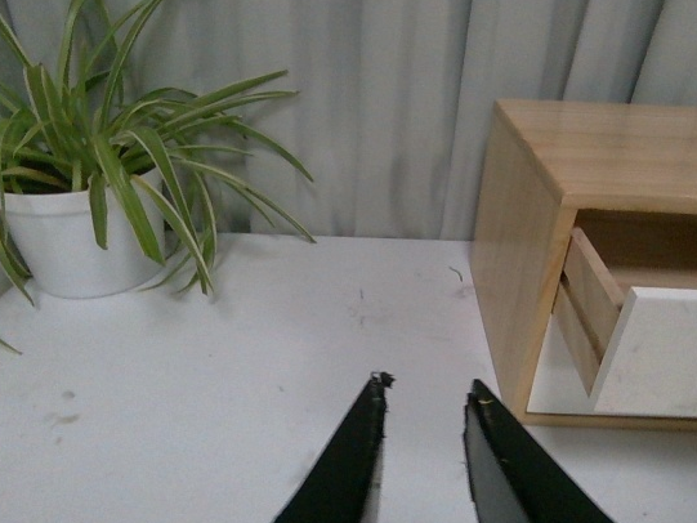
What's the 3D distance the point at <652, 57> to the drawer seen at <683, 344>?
423 millimeters.
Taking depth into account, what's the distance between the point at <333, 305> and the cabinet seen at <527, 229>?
247 millimeters.
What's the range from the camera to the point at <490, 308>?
512 millimeters.
